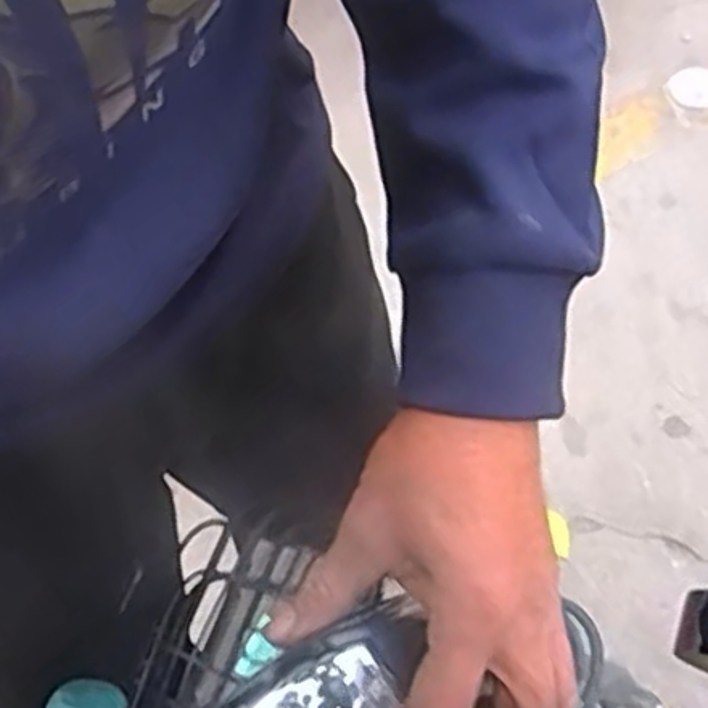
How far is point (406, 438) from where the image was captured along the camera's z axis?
0.357 m

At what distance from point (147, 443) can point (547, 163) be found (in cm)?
30.8

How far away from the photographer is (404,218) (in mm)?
390

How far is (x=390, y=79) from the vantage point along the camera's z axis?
0.377 metres

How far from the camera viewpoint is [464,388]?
361mm

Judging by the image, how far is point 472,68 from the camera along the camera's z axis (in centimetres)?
34.1

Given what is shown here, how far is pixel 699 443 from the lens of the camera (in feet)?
4.336

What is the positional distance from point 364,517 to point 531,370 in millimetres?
83

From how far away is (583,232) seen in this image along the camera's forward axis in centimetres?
35.9

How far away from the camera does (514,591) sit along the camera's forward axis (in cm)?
34.1

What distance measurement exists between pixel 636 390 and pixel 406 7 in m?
1.099

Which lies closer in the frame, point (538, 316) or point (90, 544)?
point (538, 316)

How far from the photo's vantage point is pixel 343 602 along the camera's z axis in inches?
14.67

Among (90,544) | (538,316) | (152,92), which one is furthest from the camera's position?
(90,544)

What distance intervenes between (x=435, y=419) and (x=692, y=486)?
3.402 ft

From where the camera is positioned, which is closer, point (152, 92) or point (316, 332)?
point (152, 92)

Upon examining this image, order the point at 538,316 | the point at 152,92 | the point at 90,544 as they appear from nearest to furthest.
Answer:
the point at 152,92 < the point at 538,316 < the point at 90,544

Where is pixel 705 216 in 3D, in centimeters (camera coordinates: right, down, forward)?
(54.7, -21.4, 149.6)

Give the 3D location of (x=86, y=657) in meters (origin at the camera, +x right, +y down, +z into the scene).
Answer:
(-0.175, 0.199, 0.652)

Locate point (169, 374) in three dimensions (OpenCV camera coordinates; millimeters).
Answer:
(-100, 11, 536)

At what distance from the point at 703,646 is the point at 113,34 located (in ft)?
0.634

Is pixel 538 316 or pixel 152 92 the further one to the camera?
pixel 538 316

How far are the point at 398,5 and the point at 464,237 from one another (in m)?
0.090
